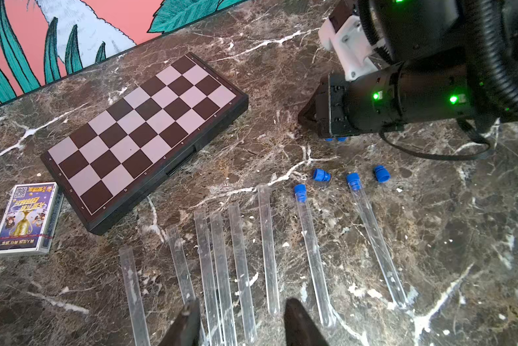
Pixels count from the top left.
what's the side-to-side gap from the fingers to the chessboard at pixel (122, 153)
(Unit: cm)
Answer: Left: 16.2 cm
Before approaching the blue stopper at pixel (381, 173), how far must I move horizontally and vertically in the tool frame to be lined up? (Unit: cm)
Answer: Right: 19.9 cm / down: 4.0 cm
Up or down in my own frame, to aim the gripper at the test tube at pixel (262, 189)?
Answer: Down
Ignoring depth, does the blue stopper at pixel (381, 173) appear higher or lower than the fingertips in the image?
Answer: Higher
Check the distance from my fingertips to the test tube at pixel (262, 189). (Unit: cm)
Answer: About 22.7 cm
